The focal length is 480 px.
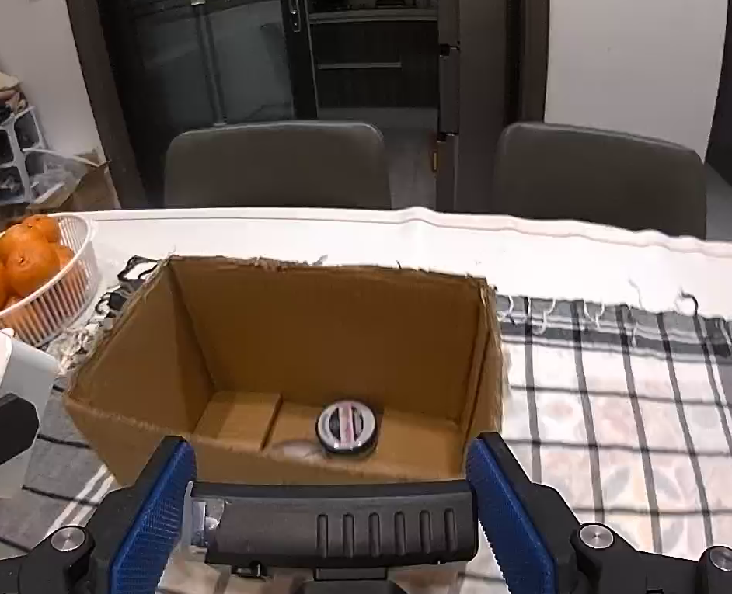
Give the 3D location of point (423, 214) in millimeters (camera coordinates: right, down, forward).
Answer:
(81, -116, 665)

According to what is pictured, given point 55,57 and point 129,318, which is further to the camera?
point 55,57

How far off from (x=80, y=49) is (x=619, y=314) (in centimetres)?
179.7

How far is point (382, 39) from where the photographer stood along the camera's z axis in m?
2.981

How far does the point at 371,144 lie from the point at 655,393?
0.491m

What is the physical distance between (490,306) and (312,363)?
154 mm

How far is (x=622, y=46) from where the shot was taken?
1118mm

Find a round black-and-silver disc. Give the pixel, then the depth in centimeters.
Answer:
(347, 429), 35.7 centimeters

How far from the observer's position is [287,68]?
1451mm

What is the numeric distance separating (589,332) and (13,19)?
81.89 inches

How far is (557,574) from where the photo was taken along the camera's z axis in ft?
0.215

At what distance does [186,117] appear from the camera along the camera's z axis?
161.0 centimetres

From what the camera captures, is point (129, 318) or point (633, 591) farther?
point (129, 318)

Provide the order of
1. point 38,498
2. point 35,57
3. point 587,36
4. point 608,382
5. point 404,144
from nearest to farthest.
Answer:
point 38,498, point 608,382, point 587,36, point 35,57, point 404,144

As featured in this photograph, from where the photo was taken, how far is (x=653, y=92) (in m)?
1.177

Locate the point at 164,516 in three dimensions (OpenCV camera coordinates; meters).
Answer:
(-0.042, 0.046, 0.087)

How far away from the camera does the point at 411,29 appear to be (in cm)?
291.0

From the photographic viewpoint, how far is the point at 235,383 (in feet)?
1.323
